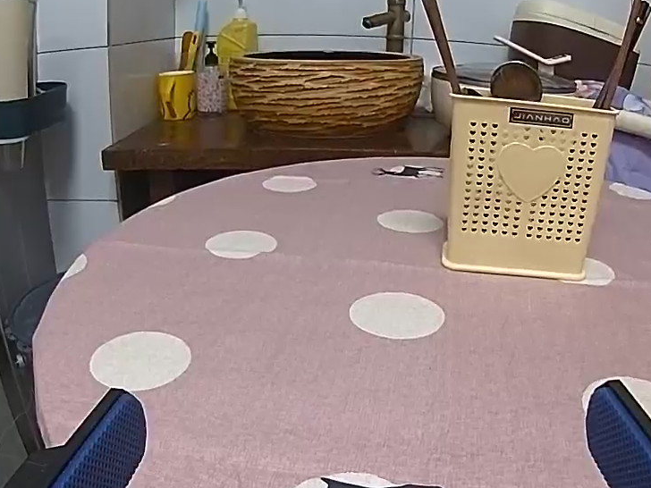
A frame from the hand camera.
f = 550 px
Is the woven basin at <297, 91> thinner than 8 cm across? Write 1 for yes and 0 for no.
0
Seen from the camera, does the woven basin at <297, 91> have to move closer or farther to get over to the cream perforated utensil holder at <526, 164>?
closer
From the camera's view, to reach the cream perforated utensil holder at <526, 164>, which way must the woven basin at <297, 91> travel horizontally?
right
